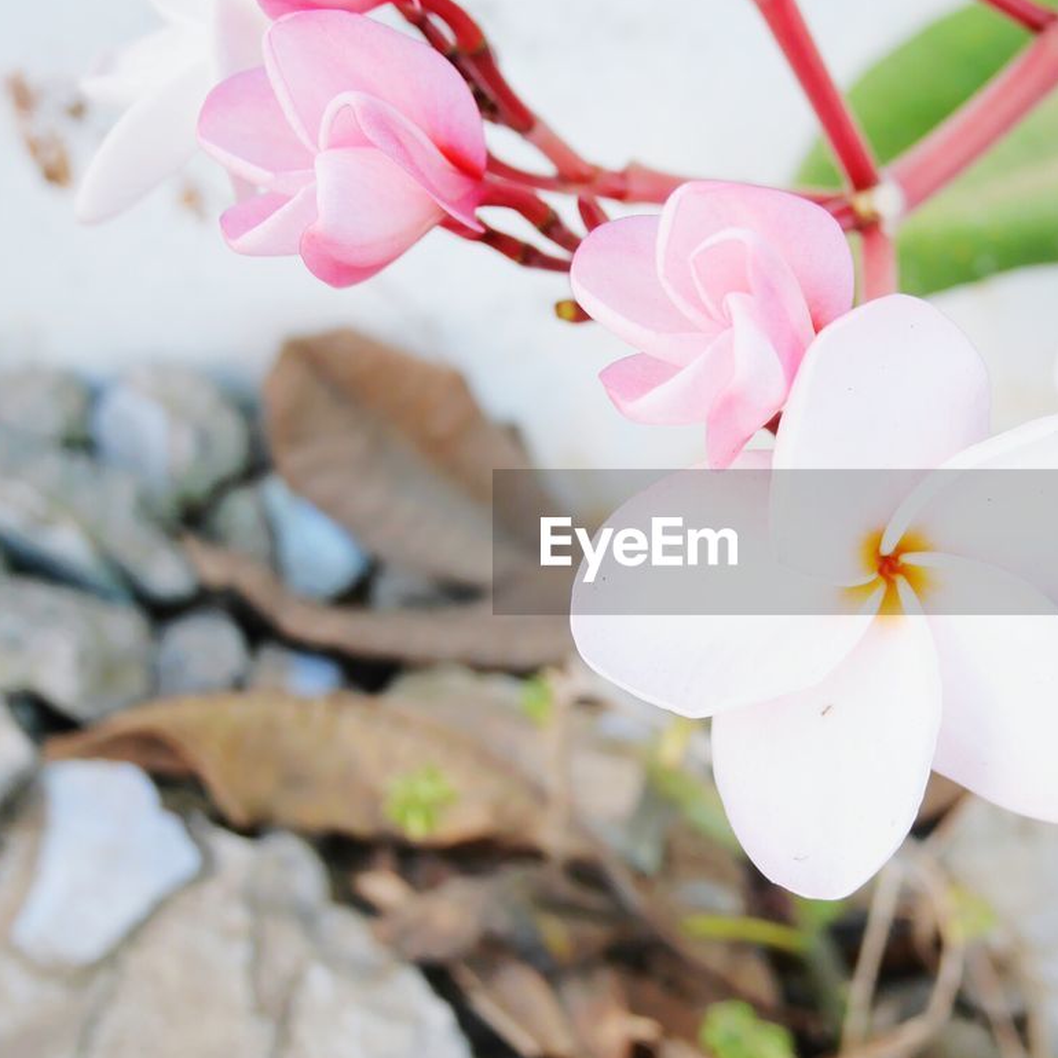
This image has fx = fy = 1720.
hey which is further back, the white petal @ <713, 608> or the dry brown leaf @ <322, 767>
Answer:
The dry brown leaf
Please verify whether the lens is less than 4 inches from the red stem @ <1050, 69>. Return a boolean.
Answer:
False
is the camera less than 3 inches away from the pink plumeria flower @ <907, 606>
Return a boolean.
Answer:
False
